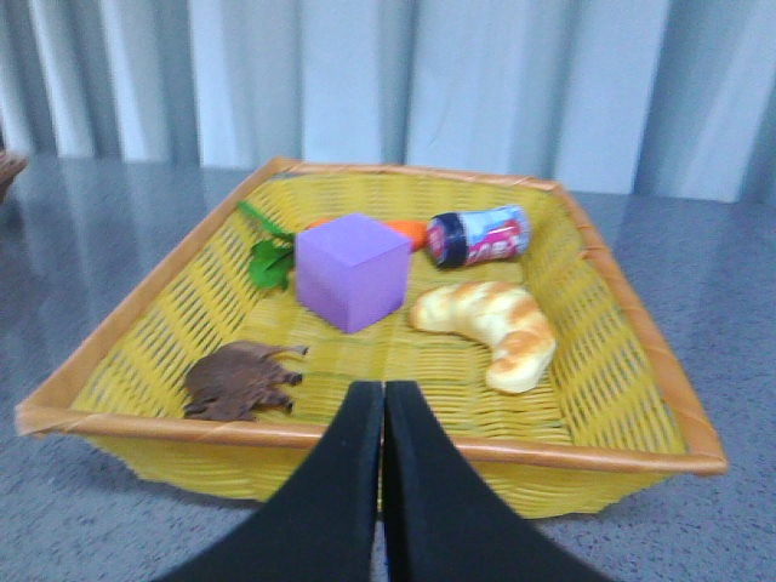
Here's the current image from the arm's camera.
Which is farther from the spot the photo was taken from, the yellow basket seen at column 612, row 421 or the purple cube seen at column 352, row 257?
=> The purple cube is further away.
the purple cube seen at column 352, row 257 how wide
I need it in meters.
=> 0.082m, roughly.
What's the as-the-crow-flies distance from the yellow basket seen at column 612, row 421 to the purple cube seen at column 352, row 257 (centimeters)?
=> They're about 18.9cm apart.
